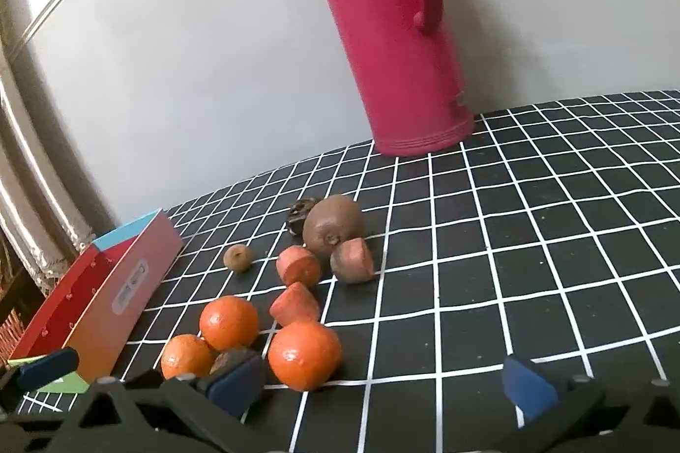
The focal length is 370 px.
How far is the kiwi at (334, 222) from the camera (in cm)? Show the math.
True size ≈ 5.0 cm
Edges: (304, 242), (359, 207)
Apparent size = √((359 − 304)² + (242 − 207)²) = 65 px
Distance from the camera = focal length × true size ÷ apparent size = 370 × 5.0 ÷ 65 = 28.5 cm
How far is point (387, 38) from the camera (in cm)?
33.3
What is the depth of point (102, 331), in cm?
26.6
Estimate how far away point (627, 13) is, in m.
0.351
